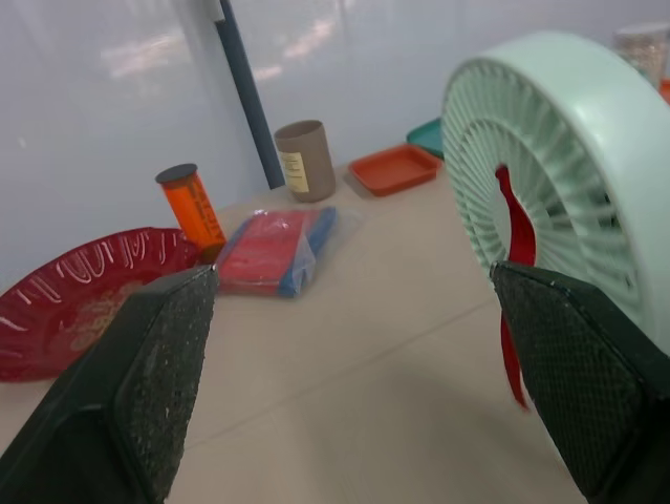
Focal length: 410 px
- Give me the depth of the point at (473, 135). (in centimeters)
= 17.3
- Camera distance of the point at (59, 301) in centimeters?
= 47.6
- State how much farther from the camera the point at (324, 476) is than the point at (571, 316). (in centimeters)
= 19.8
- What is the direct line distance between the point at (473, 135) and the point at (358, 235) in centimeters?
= 34.0
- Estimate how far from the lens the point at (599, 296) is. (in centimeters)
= 7.2
